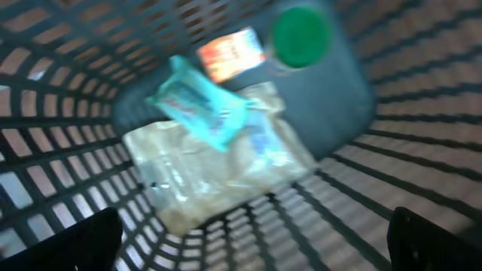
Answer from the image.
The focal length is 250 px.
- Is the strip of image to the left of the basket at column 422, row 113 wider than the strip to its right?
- yes
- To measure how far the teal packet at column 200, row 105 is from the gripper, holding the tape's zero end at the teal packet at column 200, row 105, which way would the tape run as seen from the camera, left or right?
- right
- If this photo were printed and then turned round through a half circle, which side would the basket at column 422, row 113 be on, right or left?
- left
